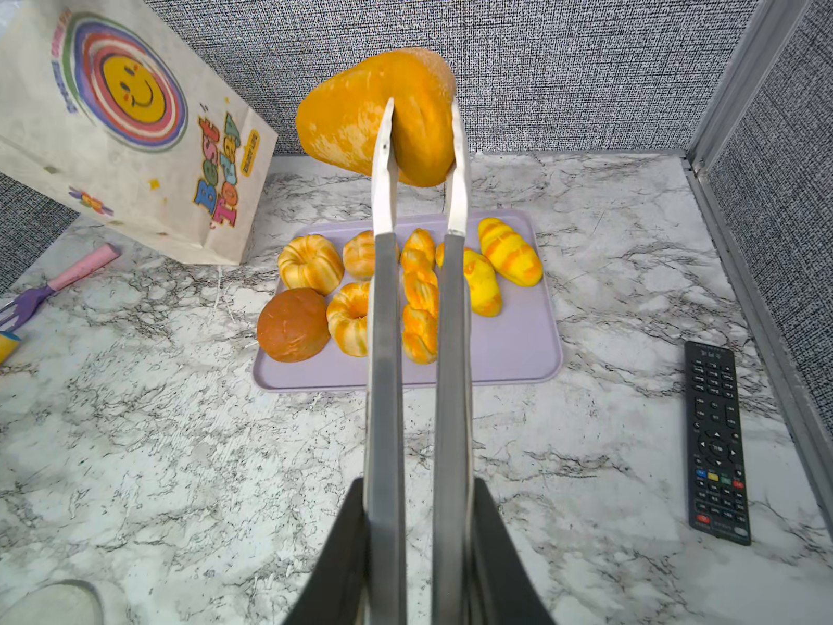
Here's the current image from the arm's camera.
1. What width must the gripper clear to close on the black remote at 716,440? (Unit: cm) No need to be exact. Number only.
5
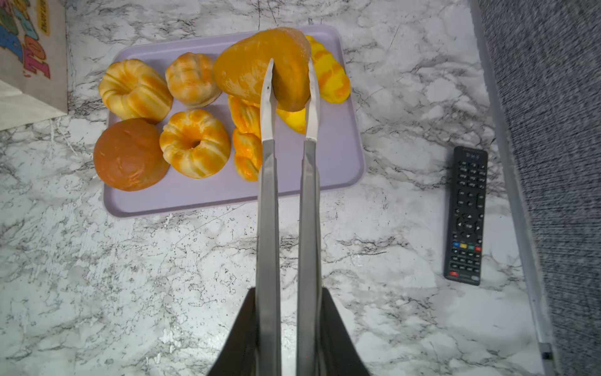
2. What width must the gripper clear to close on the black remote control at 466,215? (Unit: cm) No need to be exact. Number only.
5
